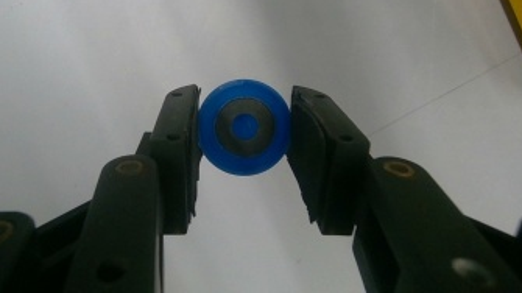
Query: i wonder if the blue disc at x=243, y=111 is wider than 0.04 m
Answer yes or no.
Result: No.
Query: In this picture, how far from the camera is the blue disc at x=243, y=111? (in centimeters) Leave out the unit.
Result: 9.1
